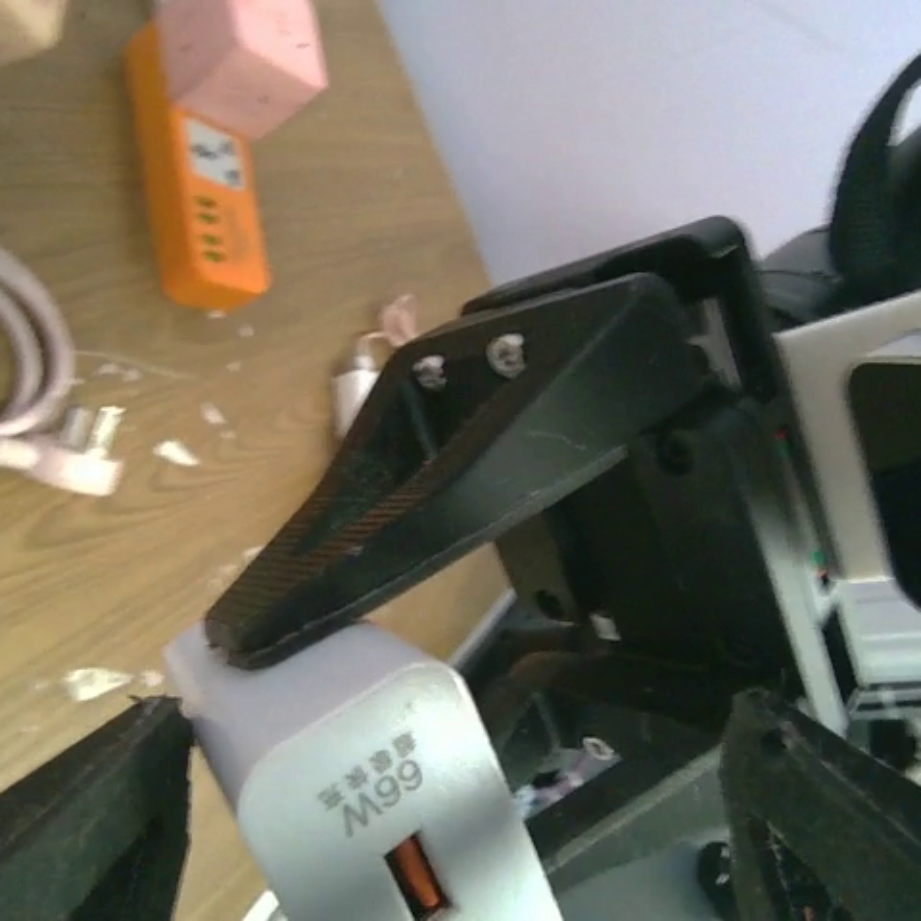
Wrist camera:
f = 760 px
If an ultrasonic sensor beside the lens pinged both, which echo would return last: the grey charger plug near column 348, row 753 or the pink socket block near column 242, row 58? the pink socket block
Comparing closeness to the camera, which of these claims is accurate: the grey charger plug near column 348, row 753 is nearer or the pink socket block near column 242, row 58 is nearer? the grey charger plug is nearer
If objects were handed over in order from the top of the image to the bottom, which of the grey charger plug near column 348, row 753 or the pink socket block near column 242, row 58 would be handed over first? the pink socket block
